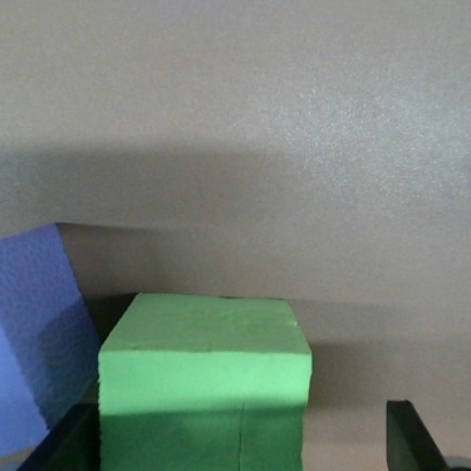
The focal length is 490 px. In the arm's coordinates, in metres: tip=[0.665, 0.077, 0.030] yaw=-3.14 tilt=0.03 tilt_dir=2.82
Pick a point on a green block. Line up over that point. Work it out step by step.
Green block: at (205, 426)
Going straight down, the gripper lands at: (244, 410)
Offset right in the picture ≈ -0.010 m
Offset up in the picture ≈ 0.008 m, after correcting for the viewing angle (in raw pixels, the point is below the landing spot)
Picture right, in the arm's axes = (cos(yaw), sin(yaw)) = (cos(-3.14), sin(-3.14)) = (-1.000, -0.002)
Picture up, in the arm's axes = (-sin(yaw), cos(yaw)) = (0.002, -1.000)
Move = offset right × picture right + offset up × picture up = -0.010 × (-1.000, -0.002) + 0.008 × (0.002, -1.000) = (0.010, -0.008) m
New position = tip + move = (0.665, 0.077) + (0.010, -0.008) = (0.675, 0.069) m
Distance to move = √(0.010² + (-0.008)²) = 0.013 m
Lined up before moving (within 0.02 m)? 0.013 < 0.02, so yes
